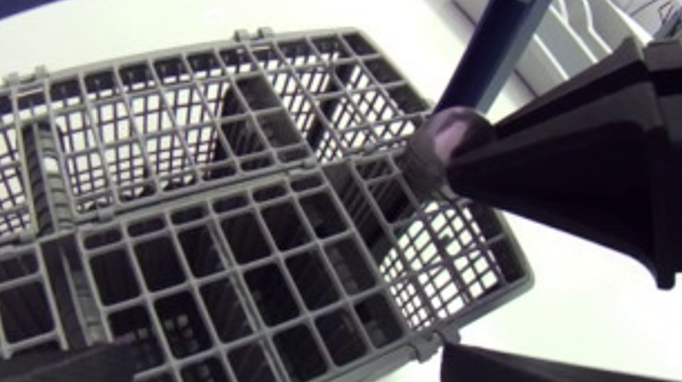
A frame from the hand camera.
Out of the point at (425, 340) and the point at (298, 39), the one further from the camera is the point at (298, 39).
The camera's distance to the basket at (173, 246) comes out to 15 cm.
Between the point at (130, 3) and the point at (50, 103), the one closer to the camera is the point at (50, 103).
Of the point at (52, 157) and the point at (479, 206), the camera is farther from the point at (479, 206).
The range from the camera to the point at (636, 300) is 38 cm.
